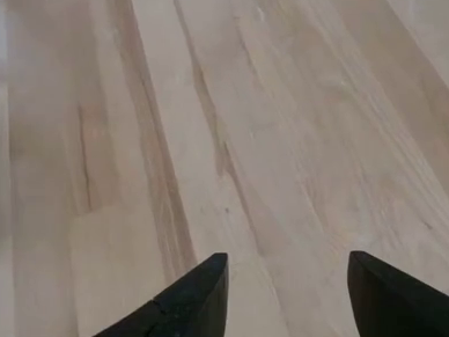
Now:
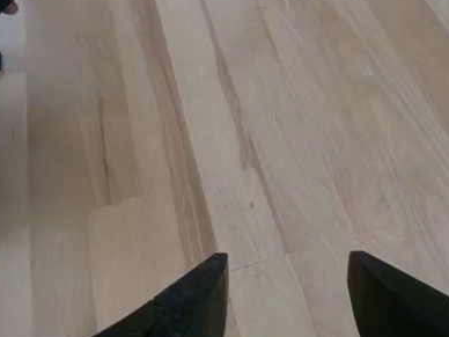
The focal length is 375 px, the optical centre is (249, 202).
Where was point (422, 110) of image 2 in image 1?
[390, 116]
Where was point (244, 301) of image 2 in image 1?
hidden
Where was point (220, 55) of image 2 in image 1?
[197, 64]
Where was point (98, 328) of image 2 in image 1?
[82, 332]
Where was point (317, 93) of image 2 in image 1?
[290, 100]
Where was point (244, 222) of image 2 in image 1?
[220, 227]
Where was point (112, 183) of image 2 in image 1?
[93, 191]
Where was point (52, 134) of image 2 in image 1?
[34, 144]
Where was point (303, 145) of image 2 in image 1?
[277, 151]
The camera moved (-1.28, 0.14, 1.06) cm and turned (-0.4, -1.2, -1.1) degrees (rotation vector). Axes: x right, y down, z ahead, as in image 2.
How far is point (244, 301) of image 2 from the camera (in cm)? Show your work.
In image 1: hidden, so can't triangulate
Depth by eye ≈ 24.8 cm
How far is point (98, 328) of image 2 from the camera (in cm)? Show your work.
In image 1: (82, 332)
Lens distortion: small
Corrected for the turn = (82, 332) rotated by (0.4, 1.2, 1.1) degrees = (89, 325)
Parallax in x = 89 - 98 = -9 px, too small to triangulate
Depth by eye ≈ 25.5 cm
